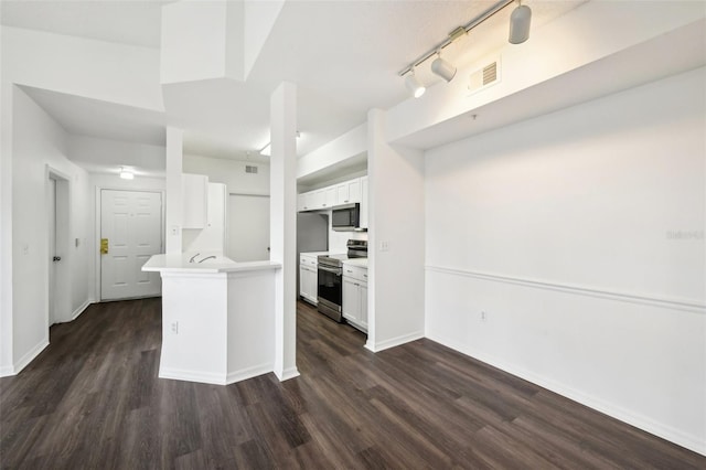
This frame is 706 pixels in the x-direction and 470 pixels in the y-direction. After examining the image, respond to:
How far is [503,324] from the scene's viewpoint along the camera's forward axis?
2.85 meters

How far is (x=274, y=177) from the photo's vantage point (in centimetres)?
278

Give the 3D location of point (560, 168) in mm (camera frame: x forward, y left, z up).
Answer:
(2432, -1763, 566)

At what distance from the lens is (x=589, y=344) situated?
2.27m

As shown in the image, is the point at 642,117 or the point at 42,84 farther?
the point at 42,84

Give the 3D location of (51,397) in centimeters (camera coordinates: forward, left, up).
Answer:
(230, 242, -130)

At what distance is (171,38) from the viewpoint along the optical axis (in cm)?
262

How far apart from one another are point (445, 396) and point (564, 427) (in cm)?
80

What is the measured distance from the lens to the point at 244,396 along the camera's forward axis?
2.35m

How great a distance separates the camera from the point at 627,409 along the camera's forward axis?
2.07 m

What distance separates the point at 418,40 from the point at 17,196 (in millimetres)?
3868

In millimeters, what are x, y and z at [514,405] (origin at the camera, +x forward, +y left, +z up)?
(2252, -1269, -1338)

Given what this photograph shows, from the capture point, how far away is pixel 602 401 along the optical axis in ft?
7.16

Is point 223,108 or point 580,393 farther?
point 223,108

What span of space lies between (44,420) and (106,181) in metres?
4.60

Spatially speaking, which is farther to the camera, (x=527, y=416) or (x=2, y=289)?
(x=2, y=289)

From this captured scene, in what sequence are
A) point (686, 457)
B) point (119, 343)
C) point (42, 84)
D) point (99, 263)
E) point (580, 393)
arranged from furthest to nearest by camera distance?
point (99, 263), point (119, 343), point (42, 84), point (580, 393), point (686, 457)

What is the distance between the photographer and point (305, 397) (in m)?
2.35

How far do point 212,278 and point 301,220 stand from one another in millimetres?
3349

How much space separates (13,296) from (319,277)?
3376mm

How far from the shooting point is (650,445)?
1.84m

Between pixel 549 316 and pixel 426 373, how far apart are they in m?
1.22

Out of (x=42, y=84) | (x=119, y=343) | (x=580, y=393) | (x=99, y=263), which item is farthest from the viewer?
(x=99, y=263)
